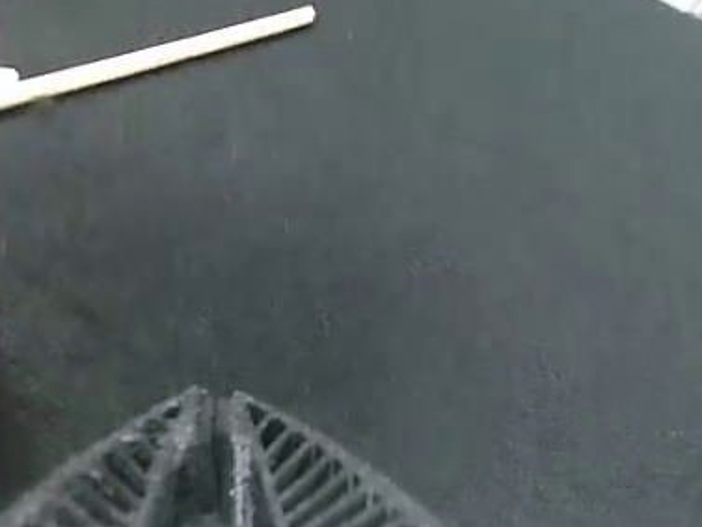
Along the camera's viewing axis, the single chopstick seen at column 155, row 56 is 10.5 inches out.
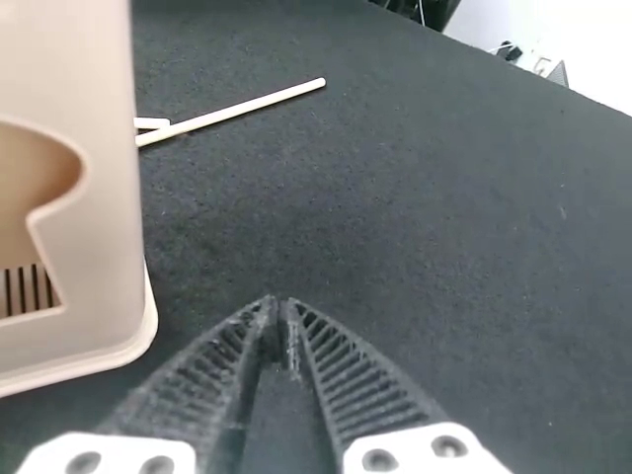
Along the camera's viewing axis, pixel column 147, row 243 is 8.1 inches out.
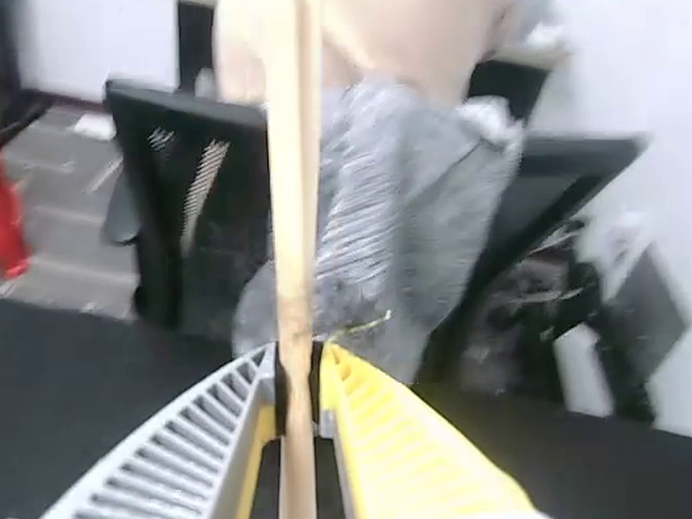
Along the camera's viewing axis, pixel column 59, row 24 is 68.6 inches out.
